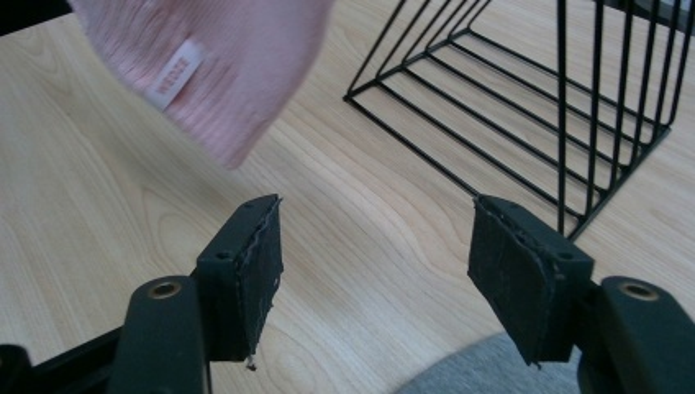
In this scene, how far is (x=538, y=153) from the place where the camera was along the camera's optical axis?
0.251 metres

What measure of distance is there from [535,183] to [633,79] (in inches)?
6.43

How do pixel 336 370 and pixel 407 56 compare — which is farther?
pixel 407 56

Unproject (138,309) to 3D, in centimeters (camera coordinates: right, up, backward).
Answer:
(-3.5, -1.9, -5.9)

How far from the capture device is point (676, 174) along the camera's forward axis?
0.243m

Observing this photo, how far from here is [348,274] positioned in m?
0.205

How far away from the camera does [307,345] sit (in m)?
0.182

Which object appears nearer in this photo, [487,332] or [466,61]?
[487,332]

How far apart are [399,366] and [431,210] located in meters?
0.096

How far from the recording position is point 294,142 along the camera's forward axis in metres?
0.267

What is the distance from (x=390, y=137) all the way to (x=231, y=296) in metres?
0.217

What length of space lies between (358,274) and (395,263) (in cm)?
2.3

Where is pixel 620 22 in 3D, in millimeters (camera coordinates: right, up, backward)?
(278, 177, -360)

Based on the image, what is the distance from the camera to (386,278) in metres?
0.203

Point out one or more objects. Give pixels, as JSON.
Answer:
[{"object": "small white label", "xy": [177, 73]}]

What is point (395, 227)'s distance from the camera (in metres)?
0.223

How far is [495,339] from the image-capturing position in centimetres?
17.5

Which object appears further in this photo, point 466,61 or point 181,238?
point 466,61
